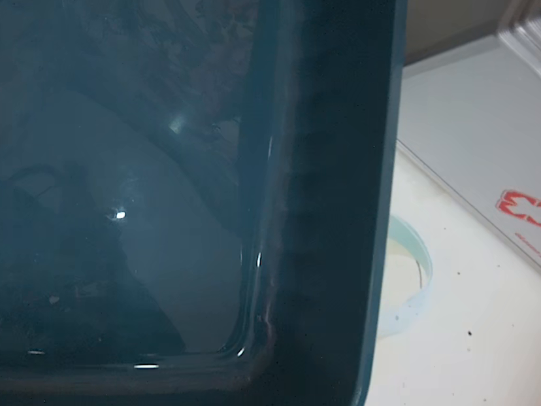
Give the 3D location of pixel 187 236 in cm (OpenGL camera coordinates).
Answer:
(-5.0, -1.8, -25.4)

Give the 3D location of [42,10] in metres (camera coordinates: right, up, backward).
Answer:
(-0.122, 0.097, -0.217)

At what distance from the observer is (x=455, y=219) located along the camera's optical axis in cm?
34.9

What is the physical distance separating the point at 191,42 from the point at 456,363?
27.7cm

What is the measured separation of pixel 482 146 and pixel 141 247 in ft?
0.642

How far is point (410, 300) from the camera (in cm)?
33.3

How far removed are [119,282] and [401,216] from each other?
0.196 metres

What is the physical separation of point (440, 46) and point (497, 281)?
20.0cm

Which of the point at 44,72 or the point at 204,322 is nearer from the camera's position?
the point at 44,72

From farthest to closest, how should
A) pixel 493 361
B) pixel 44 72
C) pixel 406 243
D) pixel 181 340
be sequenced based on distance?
pixel 493 361 > pixel 406 243 > pixel 181 340 > pixel 44 72

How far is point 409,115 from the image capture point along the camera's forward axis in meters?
0.283

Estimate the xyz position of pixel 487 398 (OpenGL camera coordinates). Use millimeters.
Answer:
(150, -133, -364)

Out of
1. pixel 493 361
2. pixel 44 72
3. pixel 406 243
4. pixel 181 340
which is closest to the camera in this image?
pixel 44 72

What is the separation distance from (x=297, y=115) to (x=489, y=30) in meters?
0.101

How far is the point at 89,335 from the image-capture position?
0.230m

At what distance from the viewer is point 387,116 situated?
228 mm

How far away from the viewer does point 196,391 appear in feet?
0.816

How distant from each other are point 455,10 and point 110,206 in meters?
0.195

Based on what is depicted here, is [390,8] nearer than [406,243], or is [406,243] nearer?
[390,8]

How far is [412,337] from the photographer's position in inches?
13.15

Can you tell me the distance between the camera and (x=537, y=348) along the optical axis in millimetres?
384

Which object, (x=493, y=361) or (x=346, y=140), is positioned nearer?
(x=346, y=140)

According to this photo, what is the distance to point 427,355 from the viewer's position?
13.37 inches
